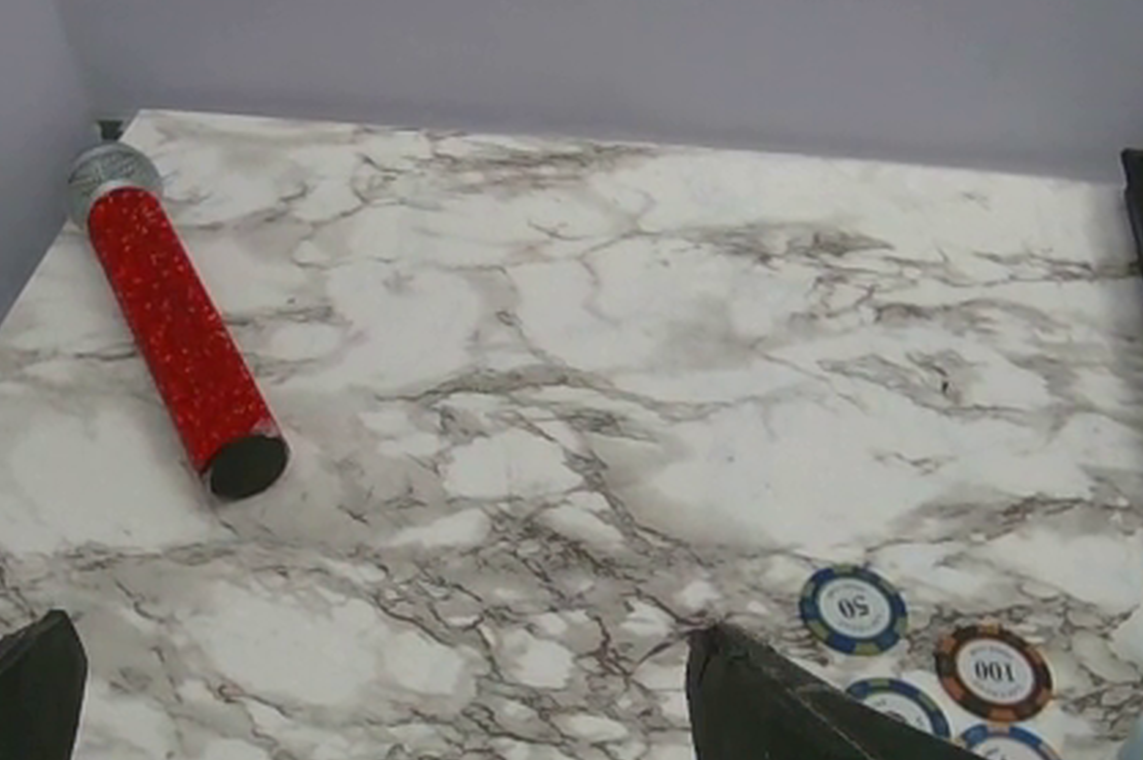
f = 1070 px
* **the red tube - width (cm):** 3.8
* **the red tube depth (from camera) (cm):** 43.8
